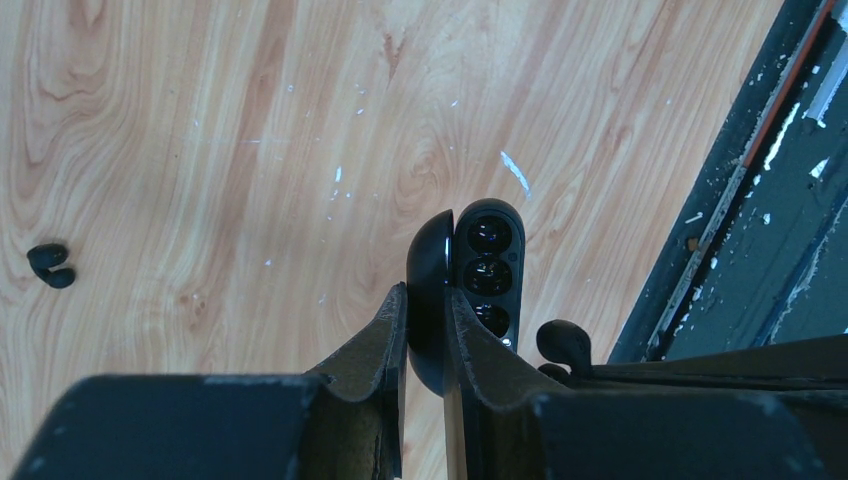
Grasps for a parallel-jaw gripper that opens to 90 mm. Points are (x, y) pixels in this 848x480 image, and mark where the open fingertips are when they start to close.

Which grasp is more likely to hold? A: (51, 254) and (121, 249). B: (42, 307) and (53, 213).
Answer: B

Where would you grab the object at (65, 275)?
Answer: [[17, 267], [89, 263]]

